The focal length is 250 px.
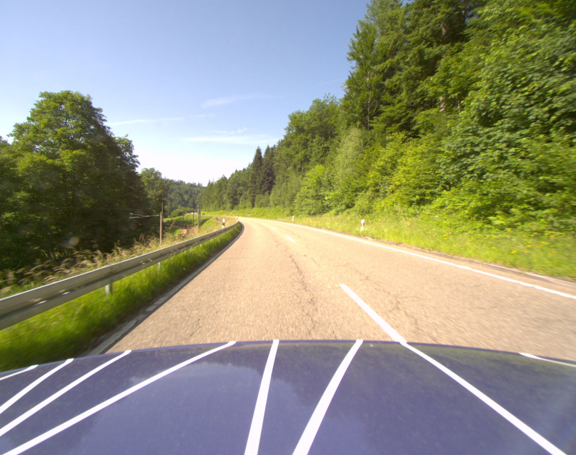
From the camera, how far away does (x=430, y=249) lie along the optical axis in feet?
28.5

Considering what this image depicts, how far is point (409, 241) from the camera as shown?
10.4 m

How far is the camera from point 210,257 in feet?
30.5

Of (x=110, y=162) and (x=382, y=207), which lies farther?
(x=110, y=162)

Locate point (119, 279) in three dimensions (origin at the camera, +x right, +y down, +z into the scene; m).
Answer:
(-3.08, 0.94, 4.40)

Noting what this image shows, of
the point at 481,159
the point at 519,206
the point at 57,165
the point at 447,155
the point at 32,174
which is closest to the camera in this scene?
the point at 519,206

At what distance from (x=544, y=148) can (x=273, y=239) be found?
12.5 meters

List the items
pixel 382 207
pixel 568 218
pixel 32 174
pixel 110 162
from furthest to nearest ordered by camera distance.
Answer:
1. pixel 110 162
2. pixel 32 174
3. pixel 382 207
4. pixel 568 218

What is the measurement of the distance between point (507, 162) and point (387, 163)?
11.3m

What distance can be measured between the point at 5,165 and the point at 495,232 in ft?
146

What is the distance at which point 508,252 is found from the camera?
656 centimetres

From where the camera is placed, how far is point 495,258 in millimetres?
6581

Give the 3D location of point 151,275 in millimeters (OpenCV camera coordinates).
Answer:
(-3226, 1131, 5701)

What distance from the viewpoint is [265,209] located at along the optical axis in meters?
74.5

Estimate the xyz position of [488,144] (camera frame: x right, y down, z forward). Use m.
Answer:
(7.54, -3.15, 9.55)

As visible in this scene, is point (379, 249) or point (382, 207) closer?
point (379, 249)

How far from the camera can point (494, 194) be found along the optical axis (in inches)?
320

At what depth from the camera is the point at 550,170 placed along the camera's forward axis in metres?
7.16

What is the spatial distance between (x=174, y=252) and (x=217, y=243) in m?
5.04

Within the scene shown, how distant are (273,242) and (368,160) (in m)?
15.8

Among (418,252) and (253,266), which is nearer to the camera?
(253,266)

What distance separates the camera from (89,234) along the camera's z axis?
32.7 m

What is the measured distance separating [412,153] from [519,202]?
31.3 ft
